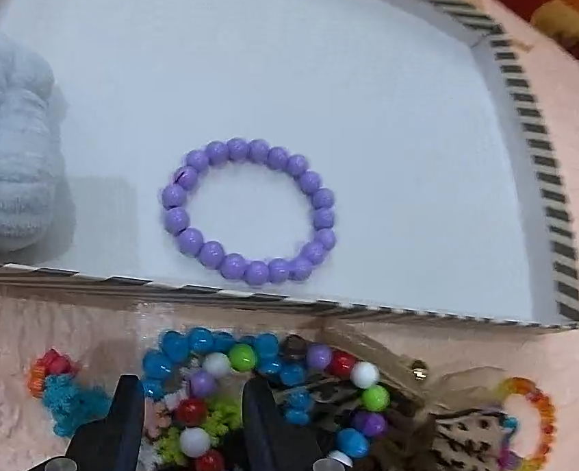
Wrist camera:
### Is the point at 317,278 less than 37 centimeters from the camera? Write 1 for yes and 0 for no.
1

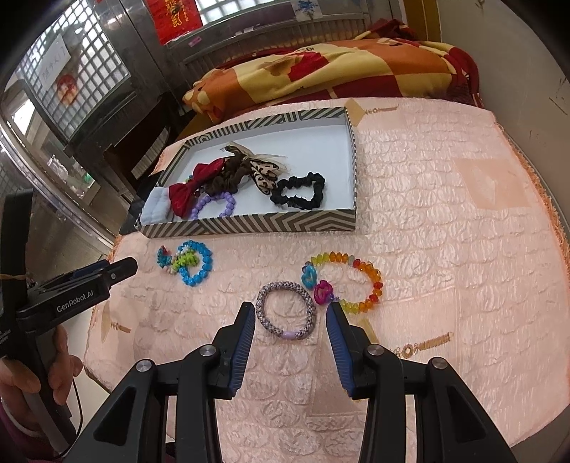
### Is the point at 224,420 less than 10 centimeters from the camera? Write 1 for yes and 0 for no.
0

